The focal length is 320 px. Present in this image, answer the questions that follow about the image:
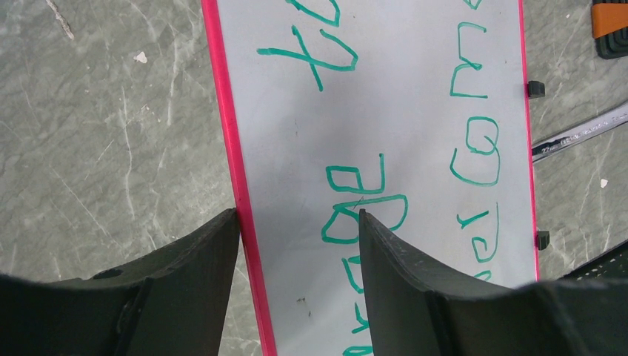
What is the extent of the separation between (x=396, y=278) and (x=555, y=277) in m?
0.39

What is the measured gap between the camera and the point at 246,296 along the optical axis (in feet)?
1.13

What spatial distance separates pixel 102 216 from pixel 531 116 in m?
0.46

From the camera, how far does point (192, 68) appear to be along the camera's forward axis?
12.38 inches

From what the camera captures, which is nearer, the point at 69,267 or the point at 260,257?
the point at 260,257

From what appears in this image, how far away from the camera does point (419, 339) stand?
0.07m

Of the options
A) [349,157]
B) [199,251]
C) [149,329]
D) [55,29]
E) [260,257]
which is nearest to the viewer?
[149,329]

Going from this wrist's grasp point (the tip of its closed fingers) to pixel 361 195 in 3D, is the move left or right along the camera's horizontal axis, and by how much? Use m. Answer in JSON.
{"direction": "right", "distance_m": 0.034}

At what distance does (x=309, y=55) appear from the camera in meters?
0.17

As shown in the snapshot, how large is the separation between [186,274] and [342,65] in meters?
0.14

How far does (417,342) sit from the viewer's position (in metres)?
0.07

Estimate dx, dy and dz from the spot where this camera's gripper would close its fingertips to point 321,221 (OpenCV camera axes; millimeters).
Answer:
(10, 4, 20)

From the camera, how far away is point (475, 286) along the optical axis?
0.07 metres

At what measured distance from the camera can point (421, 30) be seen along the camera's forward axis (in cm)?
21.3

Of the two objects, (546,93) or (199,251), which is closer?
(199,251)

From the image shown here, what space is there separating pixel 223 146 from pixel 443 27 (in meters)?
0.22

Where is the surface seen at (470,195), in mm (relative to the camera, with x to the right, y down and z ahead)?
(123, 12, 249)

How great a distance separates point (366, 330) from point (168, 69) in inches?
11.49

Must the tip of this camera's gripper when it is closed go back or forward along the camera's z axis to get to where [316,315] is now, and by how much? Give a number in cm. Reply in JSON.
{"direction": "forward", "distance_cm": 2.0}

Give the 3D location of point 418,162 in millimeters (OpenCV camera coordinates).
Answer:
(71, -12, 214)

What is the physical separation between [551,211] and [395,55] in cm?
28.2

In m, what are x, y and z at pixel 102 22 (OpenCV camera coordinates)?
(-0.204, -0.152, 0.306)

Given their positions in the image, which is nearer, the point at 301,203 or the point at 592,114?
the point at 301,203

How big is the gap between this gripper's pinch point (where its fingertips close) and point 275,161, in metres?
0.03

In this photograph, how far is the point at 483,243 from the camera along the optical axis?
0.26 meters

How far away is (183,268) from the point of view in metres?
0.08

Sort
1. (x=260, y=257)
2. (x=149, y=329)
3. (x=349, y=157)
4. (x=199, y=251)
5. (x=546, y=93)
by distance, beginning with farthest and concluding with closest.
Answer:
(x=546, y=93) → (x=349, y=157) → (x=260, y=257) → (x=199, y=251) → (x=149, y=329)
